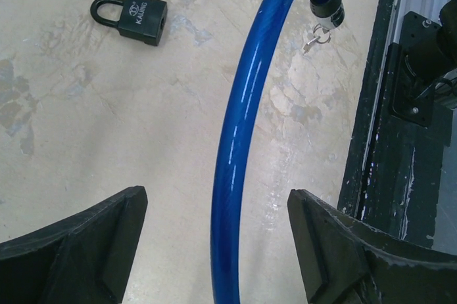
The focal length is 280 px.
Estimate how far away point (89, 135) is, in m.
0.322
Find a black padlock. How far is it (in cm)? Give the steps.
Location: (139, 25)
Edge pixels: (90, 6), (164, 24)
Size in pixels = √((164 − 90)² + (24 − 6)²) = 76 px
Physical size ≈ 9.3 cm
Depth = focal length × physical size ÷ size in pixels = 280 × 9.3 ÷ 76 = 34.3 cm
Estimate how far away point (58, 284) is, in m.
0.072
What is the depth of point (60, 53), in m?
0.336
